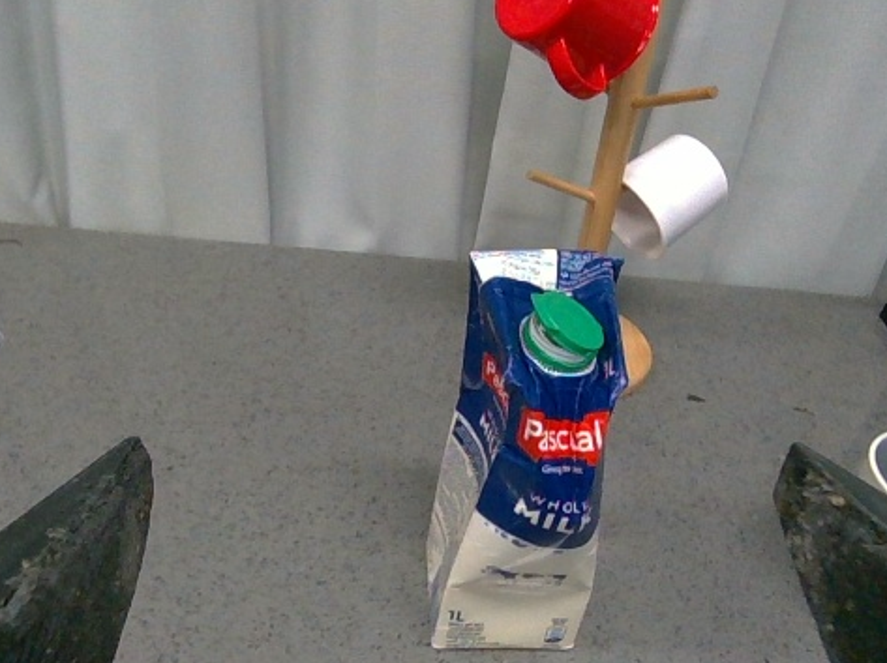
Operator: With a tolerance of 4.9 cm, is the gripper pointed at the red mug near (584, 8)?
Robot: No.
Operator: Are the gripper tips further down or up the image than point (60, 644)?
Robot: Up.
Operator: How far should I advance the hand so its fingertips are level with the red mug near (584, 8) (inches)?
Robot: 14.1 in.
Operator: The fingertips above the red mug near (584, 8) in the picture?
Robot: No.
